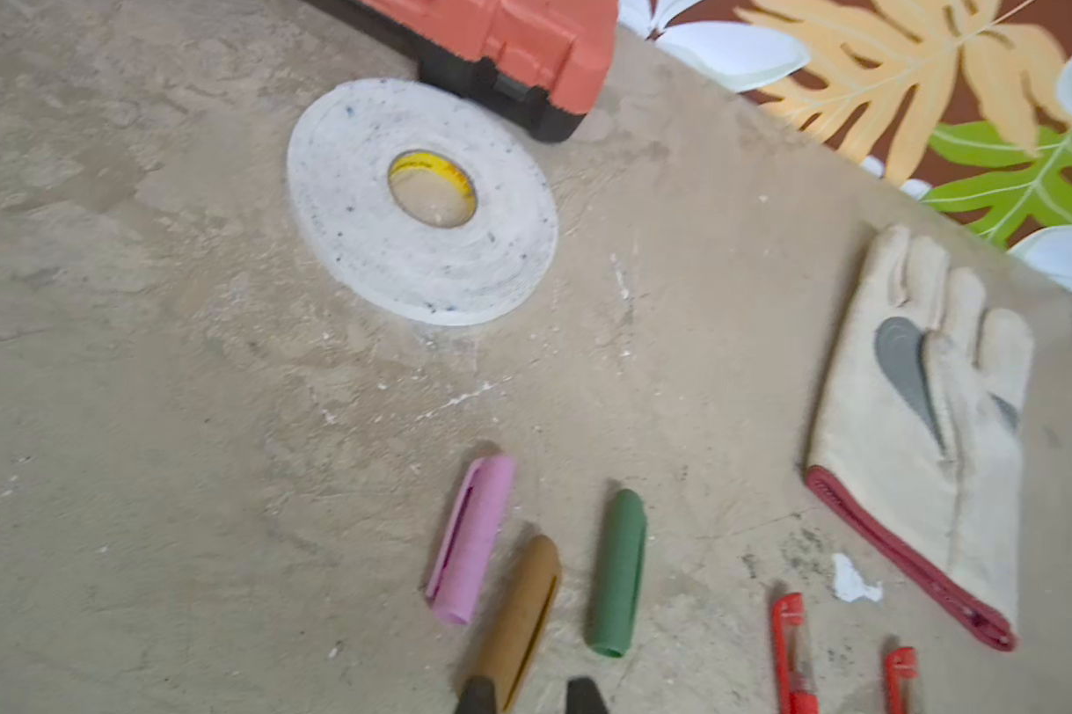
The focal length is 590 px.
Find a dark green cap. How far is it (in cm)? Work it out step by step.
Pixel: (621, 572)
Edge pixels: (604, 655), (631, 490)
Apparent size = √((631 - 604)² + (655 - 490)²) = 167 px
Actual size ≈ 5.8 cm
Depth = focal length · actual size / apparent size = 590 · 5.8 / 167 = 20.5 cm
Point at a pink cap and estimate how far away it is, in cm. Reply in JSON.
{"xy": [476, 537], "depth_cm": 20.1}
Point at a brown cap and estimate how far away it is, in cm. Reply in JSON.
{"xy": [520, 619], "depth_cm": 19.5}
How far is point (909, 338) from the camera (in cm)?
36.0
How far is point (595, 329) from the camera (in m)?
0.277
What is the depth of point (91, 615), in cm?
16.0
